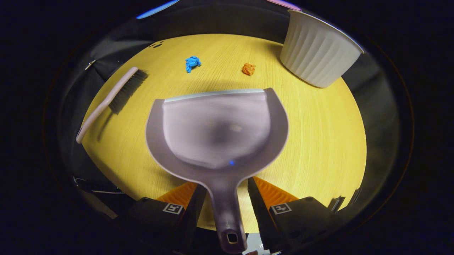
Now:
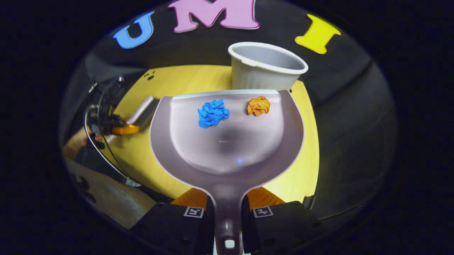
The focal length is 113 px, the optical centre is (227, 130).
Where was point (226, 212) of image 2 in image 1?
on the gripper
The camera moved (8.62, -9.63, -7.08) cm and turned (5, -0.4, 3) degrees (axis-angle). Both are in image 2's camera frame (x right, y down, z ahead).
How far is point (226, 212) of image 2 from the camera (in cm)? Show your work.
Match in image 1: it moves with the camera, so can't triangulate
Depth ~ 7.6 cm
